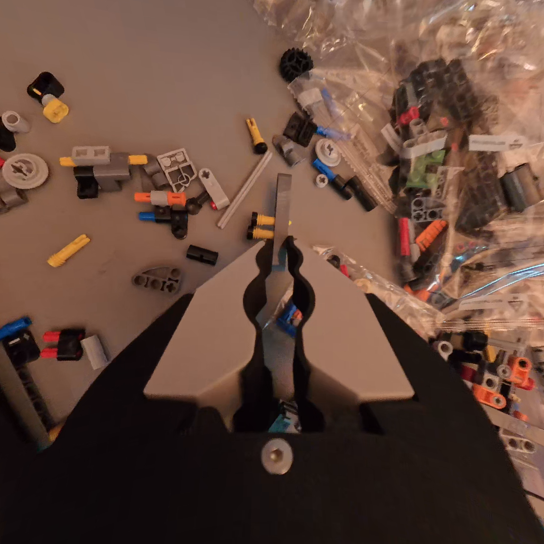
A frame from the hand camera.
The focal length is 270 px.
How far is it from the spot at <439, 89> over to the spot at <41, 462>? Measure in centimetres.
~28.3 cm
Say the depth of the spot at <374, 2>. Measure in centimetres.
~12.3 cm
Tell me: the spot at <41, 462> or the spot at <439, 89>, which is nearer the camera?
the spot at <41, 462>
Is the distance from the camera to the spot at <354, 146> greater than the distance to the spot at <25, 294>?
yes
